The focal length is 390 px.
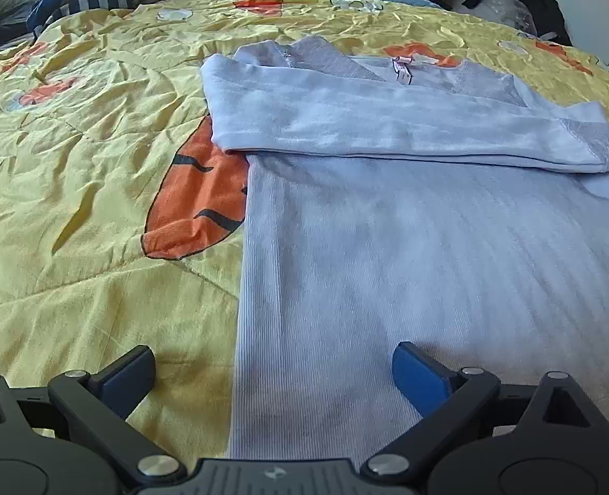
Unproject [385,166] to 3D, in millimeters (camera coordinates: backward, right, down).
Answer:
(-241, 51, -51)

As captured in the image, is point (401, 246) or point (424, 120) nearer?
point (401, 246)

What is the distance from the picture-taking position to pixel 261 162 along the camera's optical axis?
232mm

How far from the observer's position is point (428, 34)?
1.681 ft

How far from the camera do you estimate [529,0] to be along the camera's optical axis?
142.8 cm

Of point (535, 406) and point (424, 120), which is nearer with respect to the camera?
point (535, 406)

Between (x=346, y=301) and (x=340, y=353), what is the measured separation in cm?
2.5

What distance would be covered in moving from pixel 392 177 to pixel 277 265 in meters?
0.10

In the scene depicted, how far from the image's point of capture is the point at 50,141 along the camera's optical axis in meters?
0.25

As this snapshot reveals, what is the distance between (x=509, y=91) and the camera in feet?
1.18

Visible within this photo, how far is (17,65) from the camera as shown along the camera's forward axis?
15.21 inches

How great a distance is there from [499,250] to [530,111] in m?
0.23

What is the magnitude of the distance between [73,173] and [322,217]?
0.17 m

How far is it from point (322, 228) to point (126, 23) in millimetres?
534

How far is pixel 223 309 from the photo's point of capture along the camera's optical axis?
0.541 ft

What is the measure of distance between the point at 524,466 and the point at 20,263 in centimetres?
22.4

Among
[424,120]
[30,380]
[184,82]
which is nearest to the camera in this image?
[30,380]

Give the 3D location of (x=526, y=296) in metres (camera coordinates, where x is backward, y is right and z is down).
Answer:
(-0.171, 0.110, 0.023)

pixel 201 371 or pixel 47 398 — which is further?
pixel 201 371

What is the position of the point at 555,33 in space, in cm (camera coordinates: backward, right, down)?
(-137.2, 120.9, -100.6)

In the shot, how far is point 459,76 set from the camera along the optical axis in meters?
0.38

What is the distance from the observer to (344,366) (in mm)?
147

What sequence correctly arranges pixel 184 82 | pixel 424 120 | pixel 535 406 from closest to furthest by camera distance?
1. pixel 535 406
2. pixel 424 120
3. pixel 184 82
